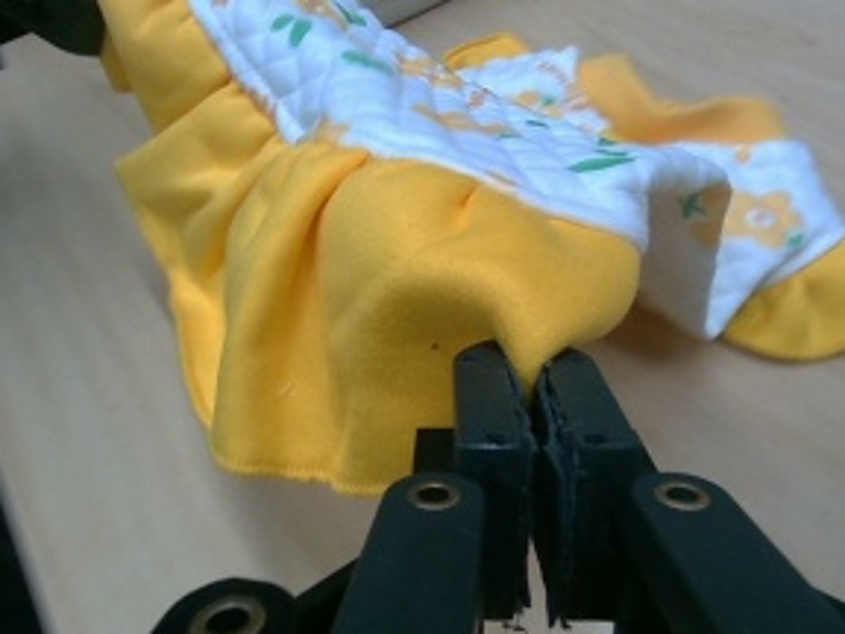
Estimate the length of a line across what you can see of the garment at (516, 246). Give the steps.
Physical span ≈ 17.9 cm
Opposite edges: (154, 246), (717, 246)
Span in pixels = 717 - 154 = 563 px
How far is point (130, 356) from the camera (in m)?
0.25
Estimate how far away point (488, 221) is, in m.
0.11
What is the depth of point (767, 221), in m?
0.22
